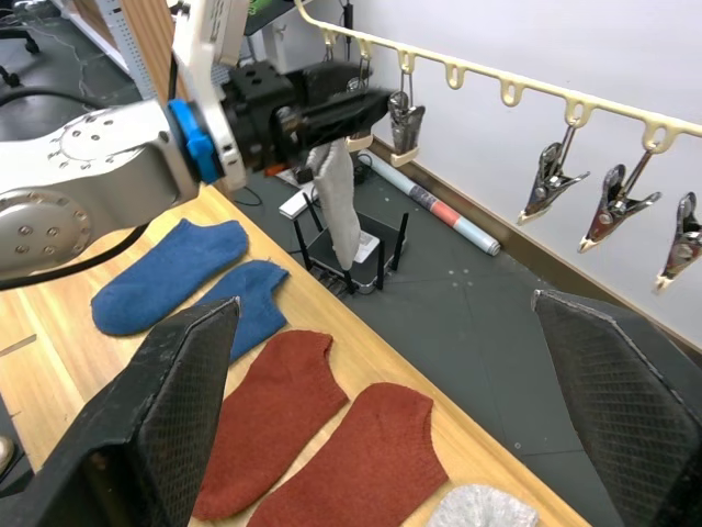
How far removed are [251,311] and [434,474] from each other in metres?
0.228

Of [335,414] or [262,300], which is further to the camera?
[262,300]

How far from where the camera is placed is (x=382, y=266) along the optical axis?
114.4 centimetres

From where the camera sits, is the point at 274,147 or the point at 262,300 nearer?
the point at 274,147

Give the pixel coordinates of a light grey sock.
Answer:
(336, 202)

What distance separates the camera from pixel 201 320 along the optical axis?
8.4 centimetres

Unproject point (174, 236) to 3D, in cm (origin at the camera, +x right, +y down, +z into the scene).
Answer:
(-20.8, -2.7, 50.4)

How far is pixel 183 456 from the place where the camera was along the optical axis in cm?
7.0

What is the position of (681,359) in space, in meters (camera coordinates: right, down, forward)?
(0.053, 0.016, 0.067)

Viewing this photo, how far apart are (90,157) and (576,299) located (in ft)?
0.735

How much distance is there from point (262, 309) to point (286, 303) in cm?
2.6

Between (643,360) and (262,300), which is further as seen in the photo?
(262,300)

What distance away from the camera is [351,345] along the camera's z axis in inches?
16.41

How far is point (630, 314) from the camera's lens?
0.258 feet

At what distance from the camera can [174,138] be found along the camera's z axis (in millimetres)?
230

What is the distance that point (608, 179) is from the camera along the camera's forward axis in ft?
0.658

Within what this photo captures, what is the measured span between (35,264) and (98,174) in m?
0.059

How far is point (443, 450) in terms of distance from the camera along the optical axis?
1.162 ft
